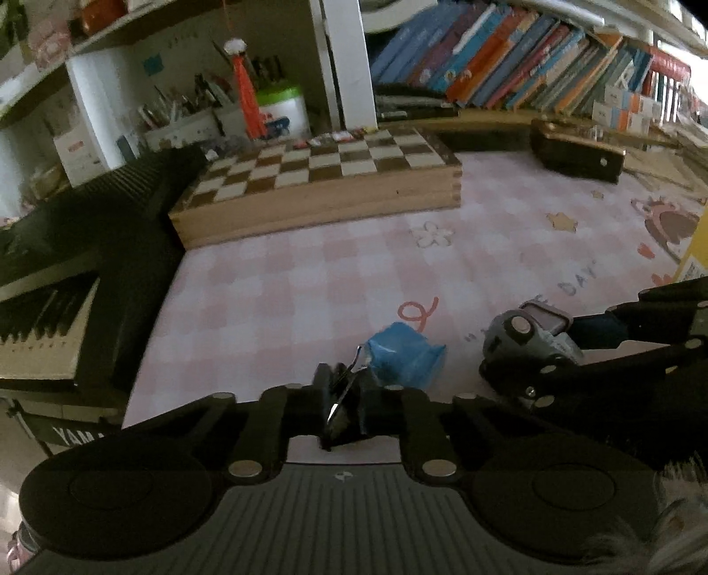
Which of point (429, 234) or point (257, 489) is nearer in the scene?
point (257, 489)

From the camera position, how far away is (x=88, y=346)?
0.717 ft

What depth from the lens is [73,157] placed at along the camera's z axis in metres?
0.426

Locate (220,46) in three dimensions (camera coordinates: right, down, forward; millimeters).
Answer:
(-233, -477, 470)

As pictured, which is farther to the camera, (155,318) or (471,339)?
(155,318)

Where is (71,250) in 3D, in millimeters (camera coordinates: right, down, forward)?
(-337, -55, 307)

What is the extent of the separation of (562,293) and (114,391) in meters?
0.347

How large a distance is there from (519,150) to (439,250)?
0.284m

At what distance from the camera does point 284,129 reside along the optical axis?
1.396 feet

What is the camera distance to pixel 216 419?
0.251 feet

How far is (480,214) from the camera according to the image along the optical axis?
0.951 ft

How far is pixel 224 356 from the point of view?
0.702ft

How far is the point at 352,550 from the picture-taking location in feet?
0.133

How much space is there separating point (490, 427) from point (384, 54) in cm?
48.9

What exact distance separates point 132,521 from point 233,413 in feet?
0.155

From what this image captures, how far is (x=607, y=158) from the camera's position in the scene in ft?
0.967

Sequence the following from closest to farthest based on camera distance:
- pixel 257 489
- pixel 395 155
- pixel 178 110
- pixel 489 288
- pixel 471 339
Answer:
pixel 257 489
pixel 471 339
pixel 489 288
pixel 395 155
pixel 178 110

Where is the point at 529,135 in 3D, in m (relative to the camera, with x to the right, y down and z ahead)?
(0.277, -0.236, 0.391)

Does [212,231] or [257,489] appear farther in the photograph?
[212,231]

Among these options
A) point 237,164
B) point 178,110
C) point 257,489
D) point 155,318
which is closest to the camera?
point 257,489

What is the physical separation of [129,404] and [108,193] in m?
0.331

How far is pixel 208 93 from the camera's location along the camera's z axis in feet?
1.551

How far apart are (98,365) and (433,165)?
33.3 centimetres
